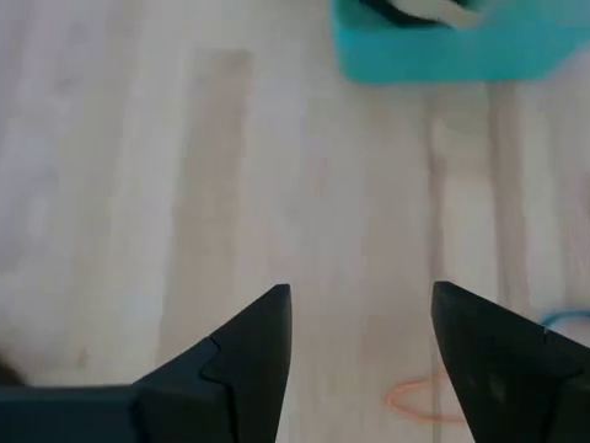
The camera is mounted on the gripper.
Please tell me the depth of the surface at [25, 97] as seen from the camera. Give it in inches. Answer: ~13.0 inches.
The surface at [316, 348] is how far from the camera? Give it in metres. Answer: ~0.266 metres.
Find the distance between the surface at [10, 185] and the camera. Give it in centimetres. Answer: ~31.3 centimetres.
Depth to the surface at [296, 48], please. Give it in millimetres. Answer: ~322 millimetres.
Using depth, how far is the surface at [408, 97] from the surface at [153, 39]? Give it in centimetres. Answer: ~21.3 centimetres.
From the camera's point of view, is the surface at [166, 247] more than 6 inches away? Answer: Yes.
